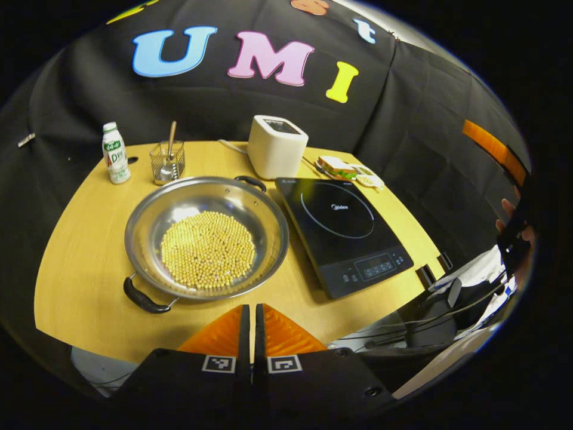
* **the white toaster at (276, 146) distance to camera:** 0.483 metres.
* **the black induction cooktop at (342, 233) distance to camera:** 0.379 metres.
* **the sandwich at (339, 167) distance to camera:** 0.637 metres.
* **the small white bottle at (115, 153) distance to camera:** 0.321 metres.
